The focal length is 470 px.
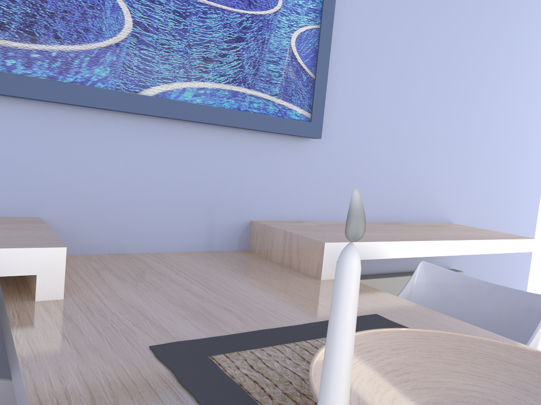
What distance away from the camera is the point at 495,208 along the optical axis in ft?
9.17

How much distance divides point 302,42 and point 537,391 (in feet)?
4.77

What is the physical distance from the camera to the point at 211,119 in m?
1.65

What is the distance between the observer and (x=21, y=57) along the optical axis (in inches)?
51.7

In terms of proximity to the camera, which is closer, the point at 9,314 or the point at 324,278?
the point at 9,314

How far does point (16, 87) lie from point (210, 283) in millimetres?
775

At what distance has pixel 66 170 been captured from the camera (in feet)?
4.84

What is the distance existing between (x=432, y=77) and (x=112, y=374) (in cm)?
212

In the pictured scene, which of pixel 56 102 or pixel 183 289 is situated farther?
pixel 56 102

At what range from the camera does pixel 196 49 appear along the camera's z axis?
1.59 m

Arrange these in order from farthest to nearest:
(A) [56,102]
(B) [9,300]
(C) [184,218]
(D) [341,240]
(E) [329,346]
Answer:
(C) [184,218]
(D) [341,240]
(A) [56,102]
(B) [9,300]
(E) [329,346]

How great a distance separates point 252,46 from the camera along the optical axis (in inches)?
67.0

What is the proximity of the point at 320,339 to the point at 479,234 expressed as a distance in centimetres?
147

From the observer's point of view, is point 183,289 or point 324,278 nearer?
point 183,289

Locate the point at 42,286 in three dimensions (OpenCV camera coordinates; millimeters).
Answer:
(-513, 189, 1051)

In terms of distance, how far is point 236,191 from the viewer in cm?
182

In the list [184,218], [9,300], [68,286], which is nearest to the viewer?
[9,300]

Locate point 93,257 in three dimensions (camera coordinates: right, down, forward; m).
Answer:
(-0.57, 0.18, 1.52)

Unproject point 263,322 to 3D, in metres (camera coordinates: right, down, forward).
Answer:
(-0.02, 0.27, 1.05)

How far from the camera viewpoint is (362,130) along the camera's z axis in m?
2.14

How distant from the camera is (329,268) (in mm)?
1514

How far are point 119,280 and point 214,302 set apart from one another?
30 cm

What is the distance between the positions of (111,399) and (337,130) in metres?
1.60
